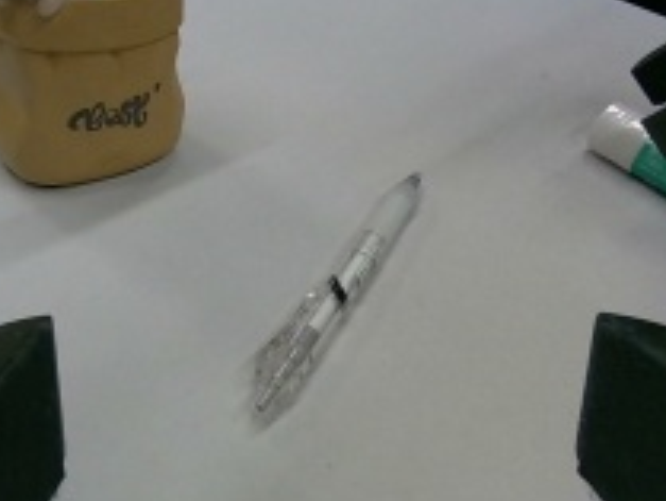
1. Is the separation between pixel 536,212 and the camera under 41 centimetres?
Yes.
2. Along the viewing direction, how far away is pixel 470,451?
21.8 centimetres.
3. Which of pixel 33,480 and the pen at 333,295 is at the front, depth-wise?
Pixel 33,480.
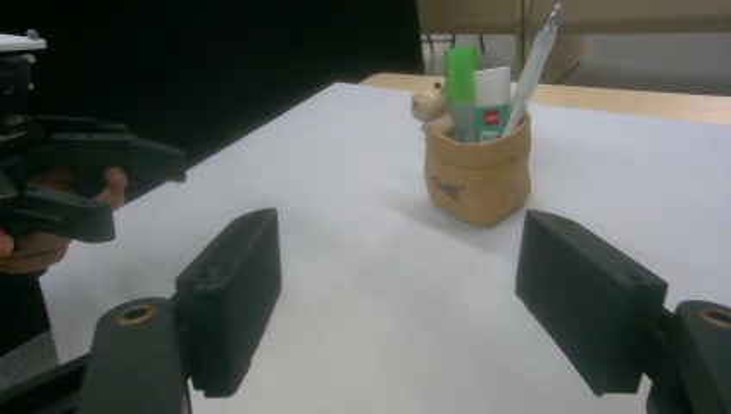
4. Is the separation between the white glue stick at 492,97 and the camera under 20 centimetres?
No.
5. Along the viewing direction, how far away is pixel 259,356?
25.3 centimetres.
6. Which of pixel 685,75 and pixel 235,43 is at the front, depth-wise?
Pixel 235,43.
